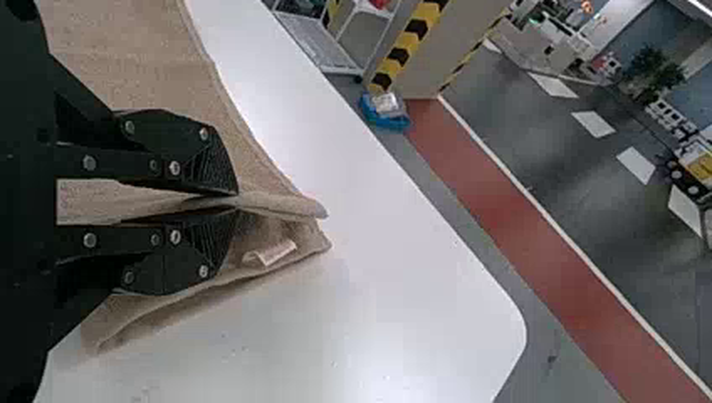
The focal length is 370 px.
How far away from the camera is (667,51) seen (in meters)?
10.15

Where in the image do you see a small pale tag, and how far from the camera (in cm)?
(274, 252), 25.2 cm

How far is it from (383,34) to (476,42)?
2.661ft

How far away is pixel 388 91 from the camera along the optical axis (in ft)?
7.99

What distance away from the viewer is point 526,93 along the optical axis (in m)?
4.94

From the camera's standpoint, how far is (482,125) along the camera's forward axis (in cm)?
317.4

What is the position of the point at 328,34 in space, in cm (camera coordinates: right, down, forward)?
(-22.3, -111.6, 244.9)

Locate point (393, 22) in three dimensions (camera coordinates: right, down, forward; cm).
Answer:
(19.3, -105.5, 215.9)

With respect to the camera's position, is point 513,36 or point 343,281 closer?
point 343,281

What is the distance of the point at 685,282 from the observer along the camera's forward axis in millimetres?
3293

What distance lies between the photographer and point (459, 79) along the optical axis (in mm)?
3719

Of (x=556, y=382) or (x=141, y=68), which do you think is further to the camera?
(x=556, y=382)

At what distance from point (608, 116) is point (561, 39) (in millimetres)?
1833

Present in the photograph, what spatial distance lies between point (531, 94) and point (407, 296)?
5457mm

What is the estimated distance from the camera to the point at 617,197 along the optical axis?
3.99m

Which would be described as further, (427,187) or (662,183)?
(662,183)

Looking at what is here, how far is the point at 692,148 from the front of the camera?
7.18 metres

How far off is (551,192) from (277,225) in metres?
3.18
